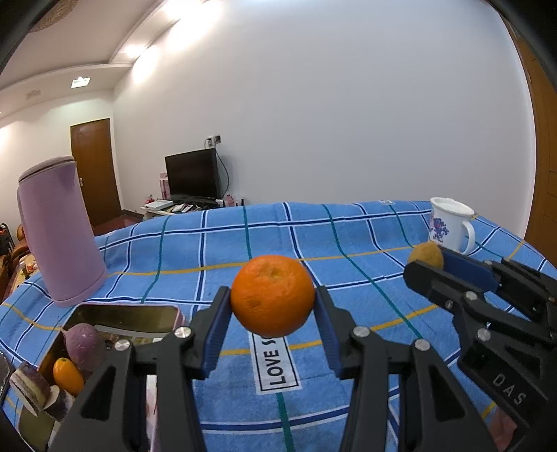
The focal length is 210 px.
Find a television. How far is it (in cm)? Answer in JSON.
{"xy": [192, 171], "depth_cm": 180.2}
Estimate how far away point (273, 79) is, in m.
1.238
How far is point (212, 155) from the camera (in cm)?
161.4
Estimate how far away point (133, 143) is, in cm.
254.4
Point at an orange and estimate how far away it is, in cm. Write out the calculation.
Pixel: (271, 292)
Edges: (230, 296), (314, 296)
Size in pixels = 314 - 230 = 84 px
Actual size ≈ 4.4 cm
Distance = focal length × actual size / size in pixels = 210 × 4.4 / 84 = 11.0 cm
